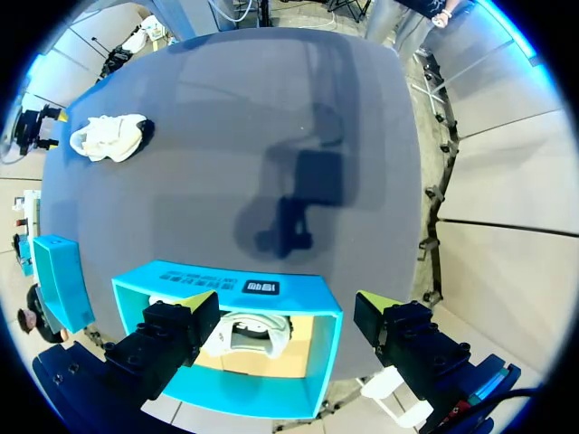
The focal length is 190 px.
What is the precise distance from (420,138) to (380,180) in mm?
1249

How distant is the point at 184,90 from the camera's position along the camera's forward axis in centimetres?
33.0

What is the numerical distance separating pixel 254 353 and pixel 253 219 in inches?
12.31

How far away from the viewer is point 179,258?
35.1cm

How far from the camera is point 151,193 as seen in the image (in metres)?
0.342

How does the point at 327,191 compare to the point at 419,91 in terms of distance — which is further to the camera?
the point at 419,91

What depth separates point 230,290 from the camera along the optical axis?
10.32 inches

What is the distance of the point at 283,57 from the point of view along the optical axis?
33.3 cm

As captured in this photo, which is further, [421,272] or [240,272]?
[421,272]

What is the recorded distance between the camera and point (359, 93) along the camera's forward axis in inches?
13.58

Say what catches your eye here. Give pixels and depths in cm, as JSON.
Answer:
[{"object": "teal cardboard shoebox", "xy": [182, 276], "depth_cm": 29.1}]

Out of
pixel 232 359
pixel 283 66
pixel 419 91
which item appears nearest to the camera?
pixel 283 66

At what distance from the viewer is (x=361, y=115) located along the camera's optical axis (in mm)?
348

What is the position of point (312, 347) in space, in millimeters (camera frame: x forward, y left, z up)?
(348, -53, -274)

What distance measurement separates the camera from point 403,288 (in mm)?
371

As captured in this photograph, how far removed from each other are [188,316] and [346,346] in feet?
1.454

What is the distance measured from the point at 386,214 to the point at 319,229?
148 mm

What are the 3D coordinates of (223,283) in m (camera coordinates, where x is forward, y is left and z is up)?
(0.287, 0.104, -0.100)
